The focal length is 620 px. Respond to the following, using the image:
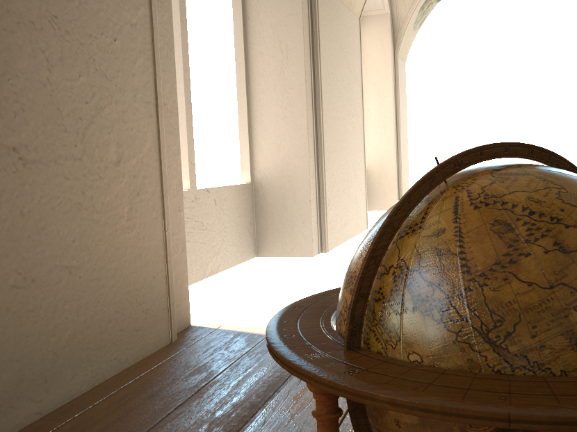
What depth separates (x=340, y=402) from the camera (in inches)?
142

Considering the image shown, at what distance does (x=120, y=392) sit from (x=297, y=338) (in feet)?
9.22

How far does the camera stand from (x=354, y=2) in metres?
11.4

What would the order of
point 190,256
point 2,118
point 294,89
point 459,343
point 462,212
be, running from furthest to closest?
point 294,89
point 190,256
point 2,118
point 462,212
point 459,343

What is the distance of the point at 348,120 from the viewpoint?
11.1 m

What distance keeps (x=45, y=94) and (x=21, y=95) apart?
0.65ft

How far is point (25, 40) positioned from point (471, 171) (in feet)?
9.71

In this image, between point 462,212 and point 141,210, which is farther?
point 141,210

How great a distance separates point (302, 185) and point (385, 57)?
843cm

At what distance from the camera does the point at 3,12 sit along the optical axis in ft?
11.2

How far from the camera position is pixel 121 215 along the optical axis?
4417 mm

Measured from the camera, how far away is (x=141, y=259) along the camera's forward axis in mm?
4654

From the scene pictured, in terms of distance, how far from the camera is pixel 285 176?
9192mm

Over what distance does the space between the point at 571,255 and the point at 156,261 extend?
13.0 feet

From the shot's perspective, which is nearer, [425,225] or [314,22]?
[425,225]

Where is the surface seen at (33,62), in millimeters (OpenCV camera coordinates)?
(-1482, -894, 3611)

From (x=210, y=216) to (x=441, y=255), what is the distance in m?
6.81

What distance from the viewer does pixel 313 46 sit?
929 cm

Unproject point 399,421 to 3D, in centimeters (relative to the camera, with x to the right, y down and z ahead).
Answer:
(24, 45, 136)

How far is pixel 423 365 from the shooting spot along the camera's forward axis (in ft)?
4.16

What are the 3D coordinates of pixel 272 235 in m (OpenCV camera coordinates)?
(-0.25, 0.30, 9.35)

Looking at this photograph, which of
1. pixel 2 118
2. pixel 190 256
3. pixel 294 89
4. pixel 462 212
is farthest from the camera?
pixel 294 89
